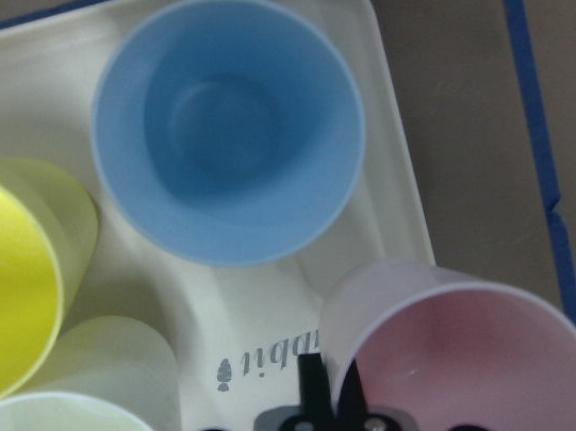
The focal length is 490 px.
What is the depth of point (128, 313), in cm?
22.9
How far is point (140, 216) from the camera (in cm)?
14.0
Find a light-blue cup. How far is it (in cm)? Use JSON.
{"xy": [228, 123], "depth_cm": 21.3}
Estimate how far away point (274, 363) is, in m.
0.244
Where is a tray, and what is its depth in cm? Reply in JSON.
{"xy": [20, 83], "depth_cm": 20.3}
